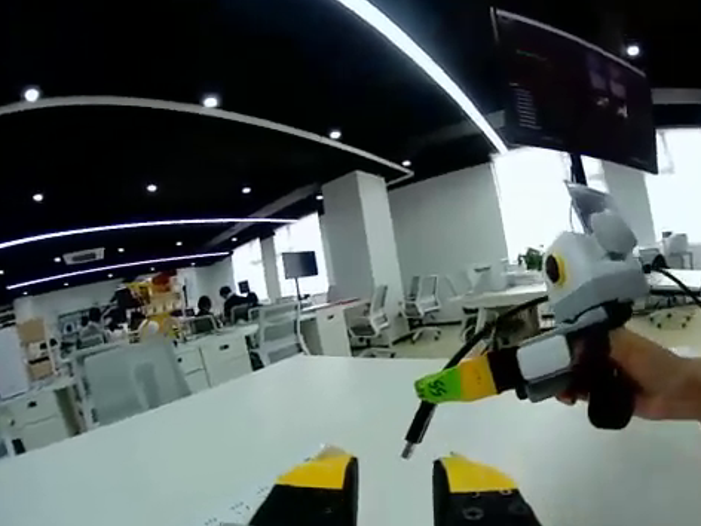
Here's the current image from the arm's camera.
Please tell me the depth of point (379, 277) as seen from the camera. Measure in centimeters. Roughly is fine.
Close to 437 centimeters.

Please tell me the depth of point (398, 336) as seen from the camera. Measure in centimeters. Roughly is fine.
Close to 439 centimeters.

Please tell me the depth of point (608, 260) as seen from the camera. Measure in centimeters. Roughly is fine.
Close to 16 centimeters.

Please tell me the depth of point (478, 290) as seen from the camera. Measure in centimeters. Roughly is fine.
Close to 217 centimeters.

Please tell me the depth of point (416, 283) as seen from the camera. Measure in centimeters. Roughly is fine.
Close to 454 centimeters.

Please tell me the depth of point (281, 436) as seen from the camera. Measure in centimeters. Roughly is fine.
Close to 46 centimeters.

